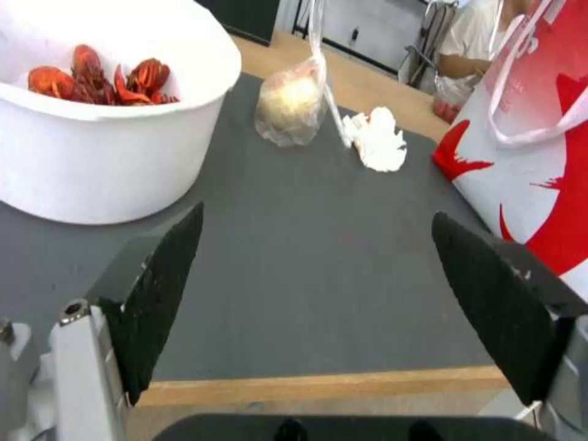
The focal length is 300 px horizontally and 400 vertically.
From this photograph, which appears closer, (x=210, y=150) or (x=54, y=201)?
(x=54, y=201)

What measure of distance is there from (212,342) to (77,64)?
258 millimetres

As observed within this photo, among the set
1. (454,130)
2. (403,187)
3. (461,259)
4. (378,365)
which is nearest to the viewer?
(461,259)

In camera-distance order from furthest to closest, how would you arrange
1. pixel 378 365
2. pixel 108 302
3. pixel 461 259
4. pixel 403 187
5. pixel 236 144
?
pixel 403 187 → pixel 236 144 → pixel 378 365 → pixel 461 259 → pixel 108 302

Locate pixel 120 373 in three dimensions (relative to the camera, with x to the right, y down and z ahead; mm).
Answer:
(-45, 30, 78)

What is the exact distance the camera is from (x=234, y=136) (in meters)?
0.38

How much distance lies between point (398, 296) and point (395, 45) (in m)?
3.97

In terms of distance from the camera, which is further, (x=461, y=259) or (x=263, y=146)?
(x=263, y=146)

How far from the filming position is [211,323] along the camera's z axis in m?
0.22

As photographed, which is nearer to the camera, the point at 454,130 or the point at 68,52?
the point at 68,52

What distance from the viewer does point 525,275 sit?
0.288 ft

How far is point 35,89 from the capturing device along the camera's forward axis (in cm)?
25.5

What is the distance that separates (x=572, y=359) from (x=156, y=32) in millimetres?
382

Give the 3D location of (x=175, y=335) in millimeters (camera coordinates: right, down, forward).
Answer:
(-80, 59, 206)

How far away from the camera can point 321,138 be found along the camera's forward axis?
45.5 centimetres

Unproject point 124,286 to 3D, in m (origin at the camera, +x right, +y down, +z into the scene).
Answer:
(-0.045, 0.013, 0.081)

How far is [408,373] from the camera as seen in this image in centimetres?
25.9

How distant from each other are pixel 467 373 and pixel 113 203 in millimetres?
330

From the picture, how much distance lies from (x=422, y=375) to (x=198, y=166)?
247 millimetres

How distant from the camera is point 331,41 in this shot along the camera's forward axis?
349.3 cm

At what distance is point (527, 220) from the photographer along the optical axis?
41.2cm

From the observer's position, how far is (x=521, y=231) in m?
0.42

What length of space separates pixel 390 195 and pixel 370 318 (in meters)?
0.19
